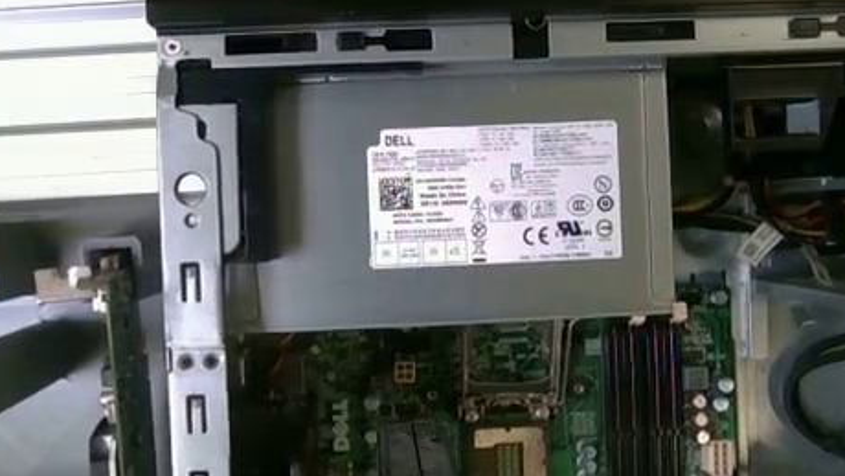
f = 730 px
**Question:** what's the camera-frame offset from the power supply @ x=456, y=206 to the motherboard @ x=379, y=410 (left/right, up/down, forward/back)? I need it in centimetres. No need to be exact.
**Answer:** left 2, down 10, forward 14

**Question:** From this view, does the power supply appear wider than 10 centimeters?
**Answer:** no

